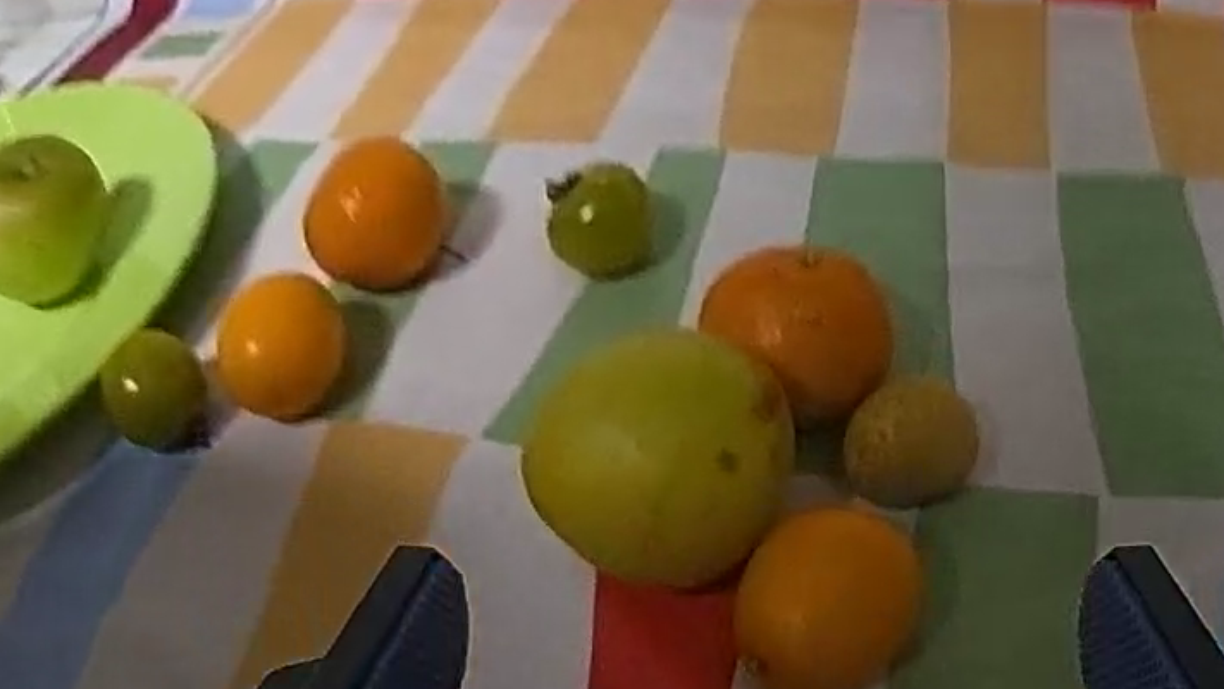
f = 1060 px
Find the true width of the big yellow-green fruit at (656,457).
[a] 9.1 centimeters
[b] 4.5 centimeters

b

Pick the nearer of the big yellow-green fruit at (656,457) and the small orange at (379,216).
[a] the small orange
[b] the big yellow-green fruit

b

